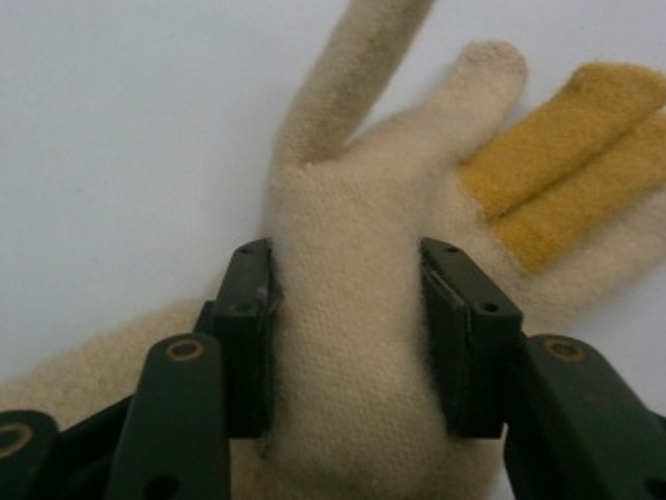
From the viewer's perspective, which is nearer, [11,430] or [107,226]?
[11,430]

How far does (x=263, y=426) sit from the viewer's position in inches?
2.92

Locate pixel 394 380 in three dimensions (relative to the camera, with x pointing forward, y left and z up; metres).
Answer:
(0.081, -0.011, -0.023)

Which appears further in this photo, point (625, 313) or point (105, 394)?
point (625, 313)

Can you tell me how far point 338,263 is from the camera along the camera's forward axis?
9.0cm

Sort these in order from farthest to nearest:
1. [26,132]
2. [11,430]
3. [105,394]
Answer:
[26,132] → [105,394] → [11,430]

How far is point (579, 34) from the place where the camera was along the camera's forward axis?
0.181 m

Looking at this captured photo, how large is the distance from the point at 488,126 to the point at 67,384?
0.431 ft

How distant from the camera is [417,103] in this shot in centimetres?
15.5

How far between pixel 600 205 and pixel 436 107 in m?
0.055

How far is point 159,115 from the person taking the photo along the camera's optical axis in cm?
13.9

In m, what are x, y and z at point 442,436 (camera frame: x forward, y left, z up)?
(0.080, -0.019, -0.032)

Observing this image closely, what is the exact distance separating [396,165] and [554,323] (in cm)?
5.7

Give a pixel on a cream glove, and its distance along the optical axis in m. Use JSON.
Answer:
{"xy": [365, 209], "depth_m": 0.097}

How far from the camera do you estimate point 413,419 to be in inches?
3.11

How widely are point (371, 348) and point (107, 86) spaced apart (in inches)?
4.79

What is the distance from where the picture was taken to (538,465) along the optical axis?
6.6cm

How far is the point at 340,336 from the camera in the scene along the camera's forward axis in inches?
3.29
